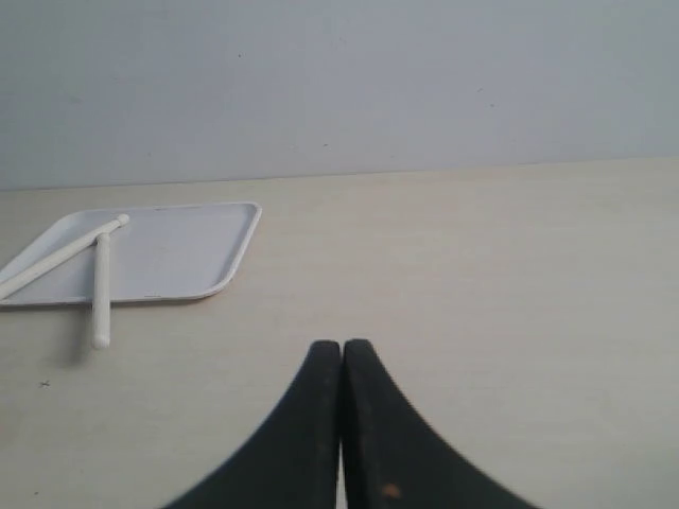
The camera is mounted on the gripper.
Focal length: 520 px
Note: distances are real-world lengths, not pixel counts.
The segment joining point 124,380 and point 111,231 has a length of 0.270 metres.
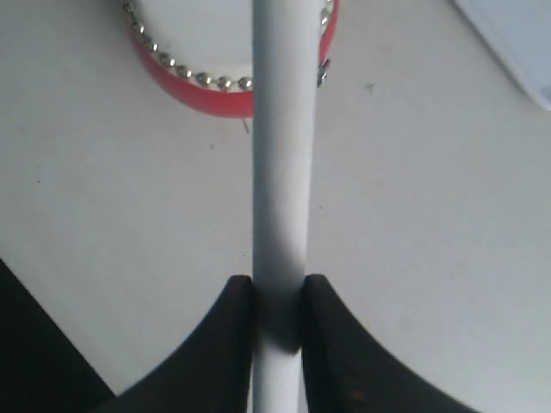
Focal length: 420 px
The segment joining point 390,270 and point 61,158 has a length of 0.289 metres.
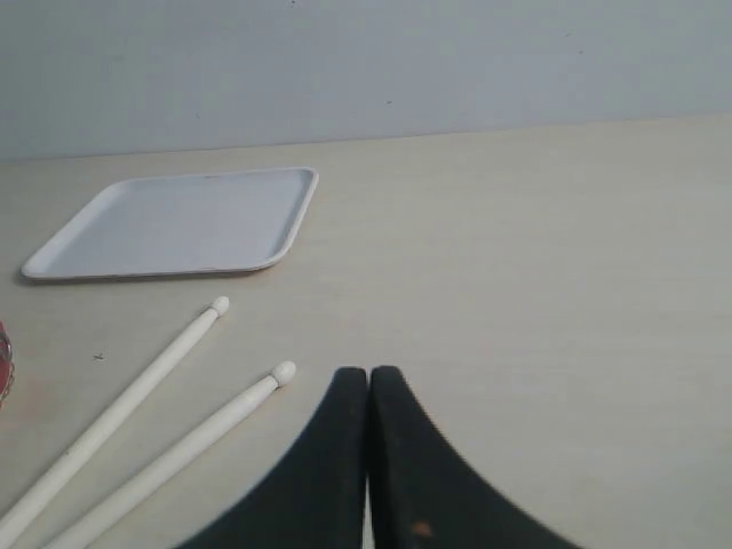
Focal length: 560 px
The segment joining point 572,325 and point 470,178 has a length of 0.236 metres.
